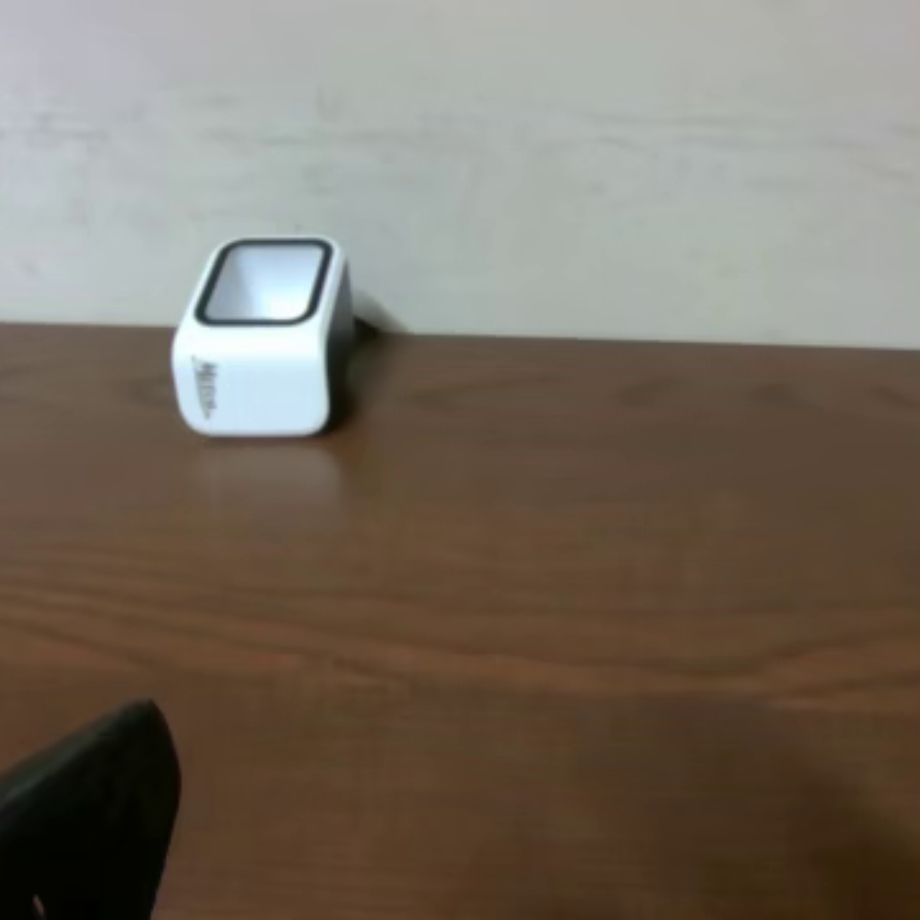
* **forward gap from fingertips along the approach axis to the scanner:** 365 millimeters
* **the scanner side relative to gripper (left/right):** Left
